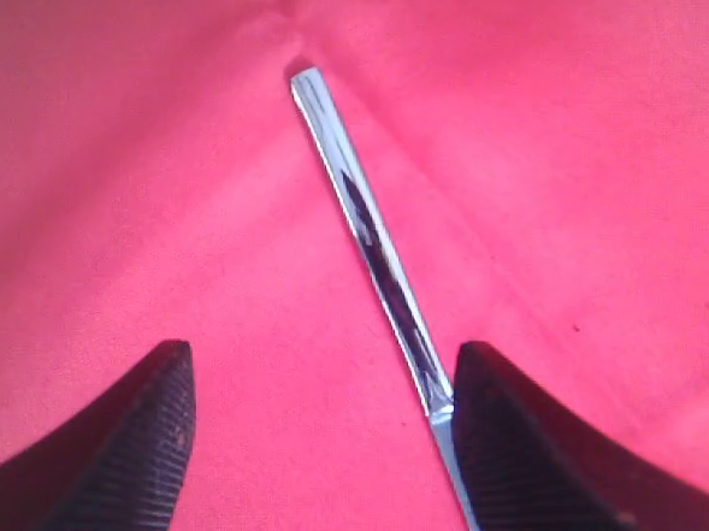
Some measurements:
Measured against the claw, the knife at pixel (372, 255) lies right.
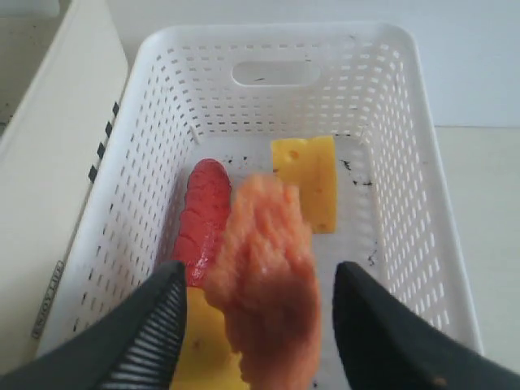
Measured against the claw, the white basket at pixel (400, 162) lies right.
